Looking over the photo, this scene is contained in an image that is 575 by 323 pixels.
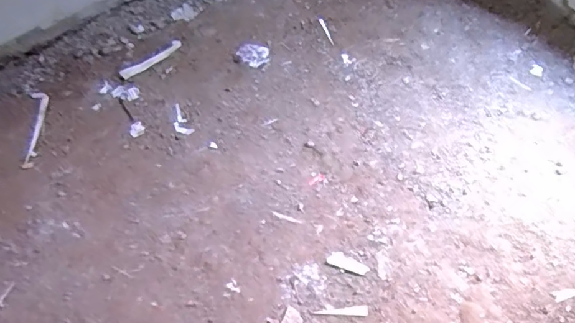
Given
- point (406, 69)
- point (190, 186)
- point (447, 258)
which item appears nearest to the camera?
point (447, 258)

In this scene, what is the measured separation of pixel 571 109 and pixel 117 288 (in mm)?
1495

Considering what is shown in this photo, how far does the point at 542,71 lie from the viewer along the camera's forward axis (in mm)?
1638

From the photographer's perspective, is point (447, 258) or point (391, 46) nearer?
point (447, 258)

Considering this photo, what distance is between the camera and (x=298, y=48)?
175.9 cm

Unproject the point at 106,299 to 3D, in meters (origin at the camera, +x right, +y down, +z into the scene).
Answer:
(-0.484, 0.371, 1.390)

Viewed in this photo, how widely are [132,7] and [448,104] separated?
1.12m

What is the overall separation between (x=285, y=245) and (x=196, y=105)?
0.53 meters

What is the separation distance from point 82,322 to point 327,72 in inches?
41.53

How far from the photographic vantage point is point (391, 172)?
150.4 centimetres

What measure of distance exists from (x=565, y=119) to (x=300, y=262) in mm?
980

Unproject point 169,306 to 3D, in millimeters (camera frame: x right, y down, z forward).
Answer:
(-312, 388, 1369)

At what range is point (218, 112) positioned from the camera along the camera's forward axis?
160.5 cm

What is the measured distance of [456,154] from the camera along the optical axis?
1.54 metres

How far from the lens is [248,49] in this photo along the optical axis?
5.659 ft

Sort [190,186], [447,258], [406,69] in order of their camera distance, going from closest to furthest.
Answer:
[447,258] → [190,186] → [406,69]

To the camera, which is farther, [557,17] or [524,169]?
[557,17]

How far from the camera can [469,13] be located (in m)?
1.79

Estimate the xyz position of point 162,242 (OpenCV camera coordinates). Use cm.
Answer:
(-35.0, 22.9, 144.9)

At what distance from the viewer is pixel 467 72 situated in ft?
5.50

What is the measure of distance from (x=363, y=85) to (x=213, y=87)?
500 mm

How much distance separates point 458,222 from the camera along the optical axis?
4.649 ft

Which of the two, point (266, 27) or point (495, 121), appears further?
point (266, 27)
